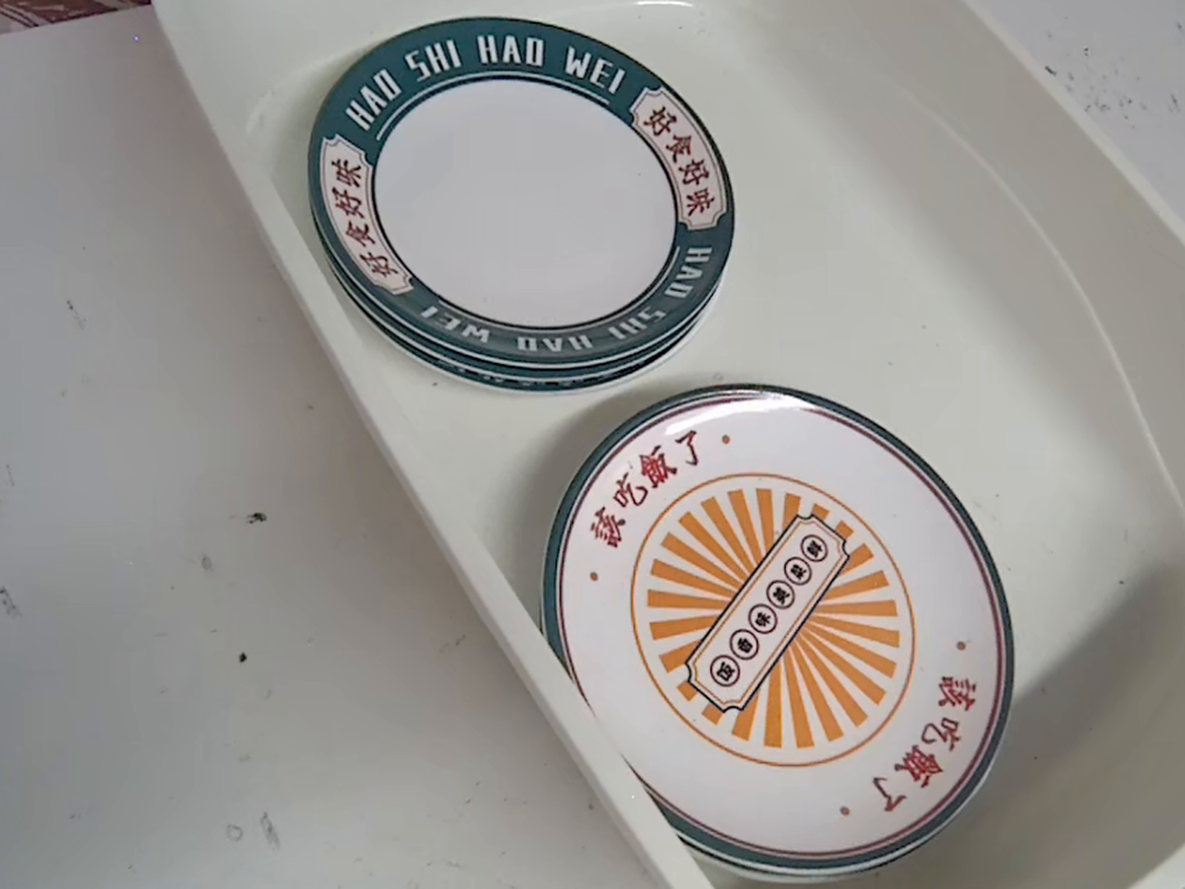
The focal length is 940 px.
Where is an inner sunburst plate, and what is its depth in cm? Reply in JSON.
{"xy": [775, 592], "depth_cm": 36.8}
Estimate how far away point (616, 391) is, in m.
0.404
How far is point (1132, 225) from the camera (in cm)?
39.4
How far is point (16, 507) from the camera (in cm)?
33.6
